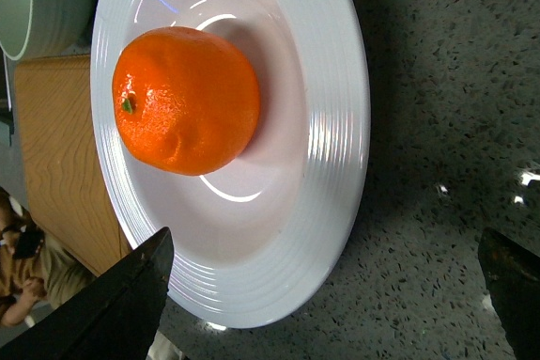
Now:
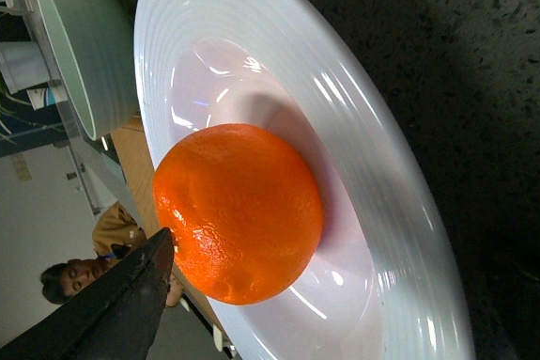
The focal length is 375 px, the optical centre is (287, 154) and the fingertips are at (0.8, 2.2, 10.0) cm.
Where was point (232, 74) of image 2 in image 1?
out of view
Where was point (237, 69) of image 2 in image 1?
out of view
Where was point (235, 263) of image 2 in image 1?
[192, 115]
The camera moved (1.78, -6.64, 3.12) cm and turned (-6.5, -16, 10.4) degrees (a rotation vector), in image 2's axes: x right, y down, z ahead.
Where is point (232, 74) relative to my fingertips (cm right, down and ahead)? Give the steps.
In image 1: out of view, so can't triangulate
Depth ≈ 16.6 cm
Right of the camera = (x - centre x) * depth / focal length = (232 - 287) * 16.6 / 375 = -2.4 cm
Down from the camera = (y - centre y) * depth / focal length = (74 - 154) * 16.6 / 375 = -3.5 cm
Offset = (right, down, depth) - fingertips = (-2.4, -3.5, 16.6) - (0.8, 2.2, 10.0) = (-3.2, -5.7, 6.6) cm
Is that point where the fingertips would close? no
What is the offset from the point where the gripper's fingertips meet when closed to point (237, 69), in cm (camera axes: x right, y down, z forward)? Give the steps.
In image 1: out of view, so can't triangulate
Depth ≈ 16.0 cm
Right of the camera = (x - centre x) * depth / focal length = (237 - 287) * 16.0 / 375 = -2.1 cm
Down from the camera = (y - centre y) * depth / focal length = (69 - 154) * 16.0 / 375 = -3.6 cm
Offset = (right, down, depth) - fingertips = (-2.1, -3.6, 16.0) - (0.8, 2.2, 10.0) = (-2.9, -5.8, 6.0) cm
Is that point where the fingertips would close? no
